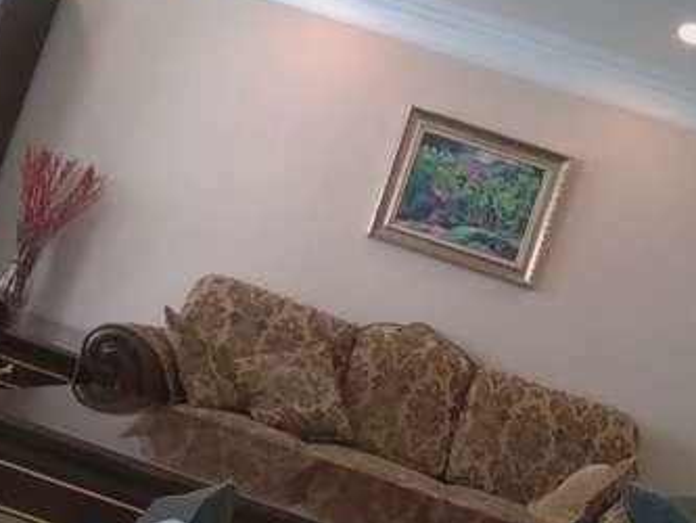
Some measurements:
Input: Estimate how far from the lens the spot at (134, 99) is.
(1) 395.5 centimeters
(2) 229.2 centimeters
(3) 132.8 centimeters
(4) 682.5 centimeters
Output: (1) 395.5 centimeters
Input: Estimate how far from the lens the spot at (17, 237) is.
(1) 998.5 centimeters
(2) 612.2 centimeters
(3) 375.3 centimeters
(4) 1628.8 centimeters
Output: (3) 375.3 centimeters
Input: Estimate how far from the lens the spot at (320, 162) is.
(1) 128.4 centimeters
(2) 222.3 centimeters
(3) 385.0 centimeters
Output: (3) 385.0 centimeters
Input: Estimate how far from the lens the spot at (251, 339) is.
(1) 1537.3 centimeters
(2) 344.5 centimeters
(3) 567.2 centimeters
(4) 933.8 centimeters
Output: (2) 344.5 centimeters
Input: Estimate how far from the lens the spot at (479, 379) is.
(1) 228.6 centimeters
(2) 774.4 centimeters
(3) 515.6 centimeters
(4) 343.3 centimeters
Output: (4) 343.3 centimeters
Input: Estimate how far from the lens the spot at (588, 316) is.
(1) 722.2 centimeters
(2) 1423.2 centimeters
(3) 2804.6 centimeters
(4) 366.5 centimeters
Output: (4) 366.5 centimeters
